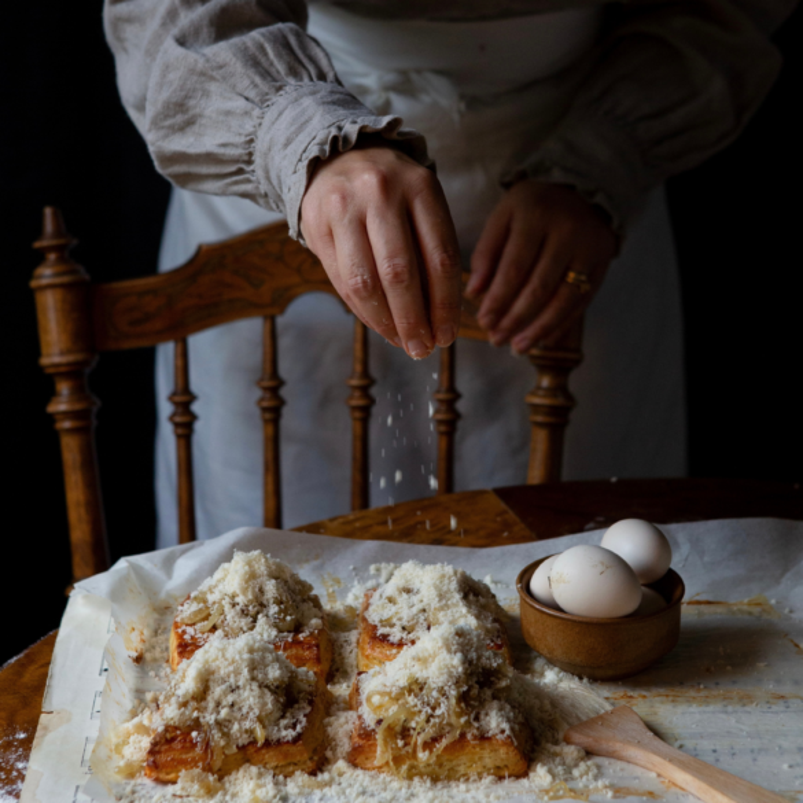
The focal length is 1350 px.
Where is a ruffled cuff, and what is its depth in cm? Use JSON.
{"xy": [316, 139], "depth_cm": 87.6}
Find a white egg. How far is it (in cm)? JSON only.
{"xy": [595, 582], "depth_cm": 83.0}
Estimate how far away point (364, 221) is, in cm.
85.1
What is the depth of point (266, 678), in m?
0.777
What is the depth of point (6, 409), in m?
1.572
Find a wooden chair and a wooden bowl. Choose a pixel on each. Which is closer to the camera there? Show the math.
Wooden chair: at (220, 302), depth ≈ 119.5 cm
Wooden bowl: at (601, 634), depth ≈ 83.2 cm
Comparison: 83.2 < 119.5
Answer: wooden bowl
